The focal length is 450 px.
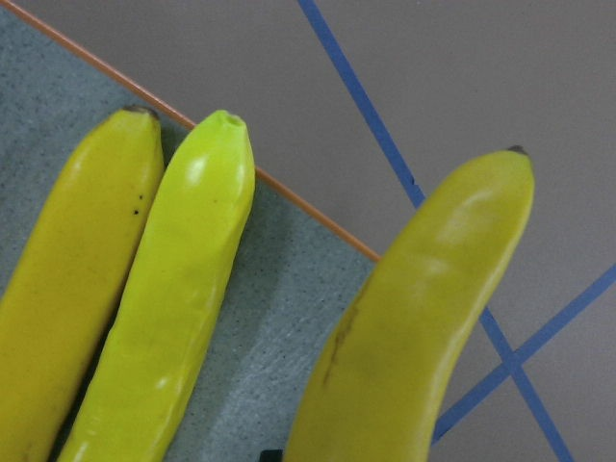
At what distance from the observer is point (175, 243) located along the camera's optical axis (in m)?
0.16

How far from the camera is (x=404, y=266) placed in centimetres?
14.4

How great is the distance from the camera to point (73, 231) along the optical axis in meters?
0.16

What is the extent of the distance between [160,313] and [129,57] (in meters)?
0.15

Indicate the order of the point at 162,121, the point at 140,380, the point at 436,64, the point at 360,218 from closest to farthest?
the point at 140,380 < the point at 162,121 < the point at 360,218 < the point at 436,64

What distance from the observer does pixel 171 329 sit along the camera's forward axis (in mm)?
165

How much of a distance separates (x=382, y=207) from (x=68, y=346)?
0.18 m

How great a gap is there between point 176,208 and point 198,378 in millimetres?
79

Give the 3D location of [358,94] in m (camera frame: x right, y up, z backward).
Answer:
(0.031, 0.086, -0.278)

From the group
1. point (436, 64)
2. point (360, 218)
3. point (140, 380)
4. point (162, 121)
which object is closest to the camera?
point (140, 380)

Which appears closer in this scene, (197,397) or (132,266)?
(132,266)

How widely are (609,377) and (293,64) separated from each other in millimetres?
304

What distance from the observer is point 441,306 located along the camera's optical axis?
0.14 metres

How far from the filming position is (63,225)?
0.16 m

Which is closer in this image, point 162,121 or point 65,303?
point 65,303

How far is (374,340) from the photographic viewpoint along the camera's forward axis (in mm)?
137

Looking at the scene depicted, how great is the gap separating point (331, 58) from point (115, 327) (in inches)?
7.87

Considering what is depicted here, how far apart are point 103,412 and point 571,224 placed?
1.029 ft

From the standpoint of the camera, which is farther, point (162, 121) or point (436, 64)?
point (436, 64)

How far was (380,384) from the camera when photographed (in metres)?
0.13

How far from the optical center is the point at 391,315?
0.14 meters

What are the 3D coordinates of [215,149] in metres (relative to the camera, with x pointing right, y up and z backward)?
(-0.034, 0.030, -0.163)

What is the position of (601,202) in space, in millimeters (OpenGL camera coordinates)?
(217, 22, -329)
